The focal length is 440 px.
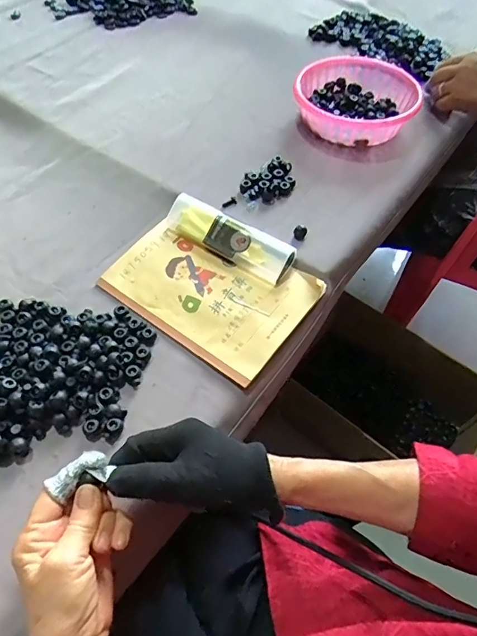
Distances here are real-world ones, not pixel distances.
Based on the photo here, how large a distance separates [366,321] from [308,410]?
210 mm

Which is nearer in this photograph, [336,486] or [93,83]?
[336,486]

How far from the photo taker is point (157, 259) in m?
0.503

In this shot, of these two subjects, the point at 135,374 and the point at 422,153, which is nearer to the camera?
the point at 135,374

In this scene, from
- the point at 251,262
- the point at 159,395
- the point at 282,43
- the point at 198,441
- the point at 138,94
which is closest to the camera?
the point at 198,441

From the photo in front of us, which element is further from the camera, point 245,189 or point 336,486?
point 245,189

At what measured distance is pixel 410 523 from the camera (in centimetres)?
34.1

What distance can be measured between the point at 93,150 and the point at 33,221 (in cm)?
13.4

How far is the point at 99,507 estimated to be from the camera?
12.50 inches

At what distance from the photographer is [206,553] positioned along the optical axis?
1.411ft

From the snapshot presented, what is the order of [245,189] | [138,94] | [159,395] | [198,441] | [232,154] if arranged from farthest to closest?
[138,94] → [232,154] → [245,189] → [159,395] → [198,441]

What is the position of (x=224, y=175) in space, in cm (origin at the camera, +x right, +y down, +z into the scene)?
(-1.8, -18.7, 58.1)

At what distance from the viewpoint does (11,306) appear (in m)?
0.469

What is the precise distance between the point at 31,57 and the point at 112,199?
1.407 ft

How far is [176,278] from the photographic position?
48.7cm

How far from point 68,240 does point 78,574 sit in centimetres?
37.3

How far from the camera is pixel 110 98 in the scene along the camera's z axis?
2.270ft

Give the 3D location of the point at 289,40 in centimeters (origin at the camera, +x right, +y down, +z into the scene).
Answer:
(9.2, -50.7, 81.0)

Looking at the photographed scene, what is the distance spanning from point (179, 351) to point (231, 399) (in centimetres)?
7.3

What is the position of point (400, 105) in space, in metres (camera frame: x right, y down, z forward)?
(0.235, -0.310, 0.647)

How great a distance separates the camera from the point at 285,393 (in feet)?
2.751

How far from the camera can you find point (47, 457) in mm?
386

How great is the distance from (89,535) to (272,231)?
0.353 m
